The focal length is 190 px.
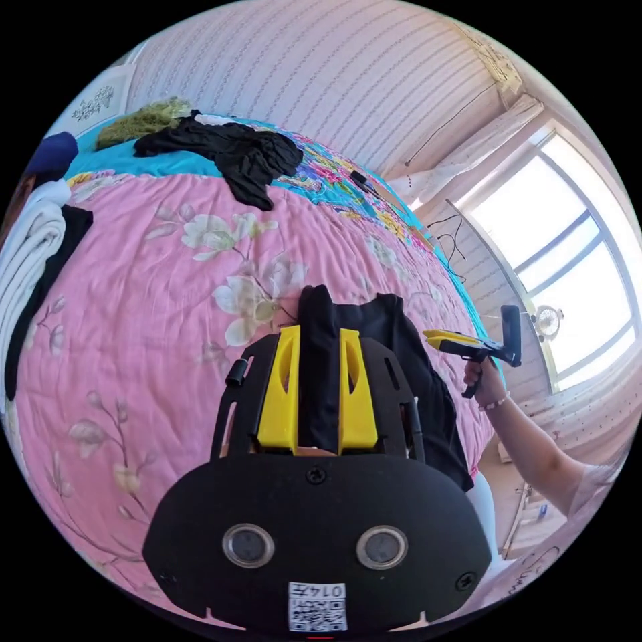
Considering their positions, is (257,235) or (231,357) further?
(257,235)

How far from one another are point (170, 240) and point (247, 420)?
31.2 centimetres

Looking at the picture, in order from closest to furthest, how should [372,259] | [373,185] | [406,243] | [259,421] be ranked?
[259,421] < [372,259] < [406,243] < [373,185]

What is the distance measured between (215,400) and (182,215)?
321mm

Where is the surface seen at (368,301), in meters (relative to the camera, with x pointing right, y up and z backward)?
(0.100, 0.055, -0.405)

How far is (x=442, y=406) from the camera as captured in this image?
0.365m

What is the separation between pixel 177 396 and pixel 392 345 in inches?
14.51

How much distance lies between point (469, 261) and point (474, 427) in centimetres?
176.8

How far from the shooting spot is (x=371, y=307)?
1.318 feet

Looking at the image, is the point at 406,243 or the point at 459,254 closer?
the point at 406,243

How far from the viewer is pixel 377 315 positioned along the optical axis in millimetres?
397

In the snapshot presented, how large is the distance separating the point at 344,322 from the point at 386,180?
200.9 cm

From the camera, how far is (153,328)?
168 millimetres

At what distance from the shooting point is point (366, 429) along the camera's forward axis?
0.210 ft

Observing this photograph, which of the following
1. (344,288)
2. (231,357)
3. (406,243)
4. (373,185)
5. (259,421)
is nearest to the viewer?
(259,421)

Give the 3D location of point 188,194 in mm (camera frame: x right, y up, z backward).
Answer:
(-284, 279, -274)

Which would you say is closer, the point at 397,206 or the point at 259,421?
the point at 259,421

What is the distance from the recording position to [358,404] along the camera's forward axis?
2.89 inches

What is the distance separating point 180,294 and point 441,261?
135.1cm

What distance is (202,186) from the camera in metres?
0.306

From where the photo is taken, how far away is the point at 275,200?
1.285ft

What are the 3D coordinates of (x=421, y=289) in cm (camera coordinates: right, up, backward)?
(34.6, 13.2, -59.9)

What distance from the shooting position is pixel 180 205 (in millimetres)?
253
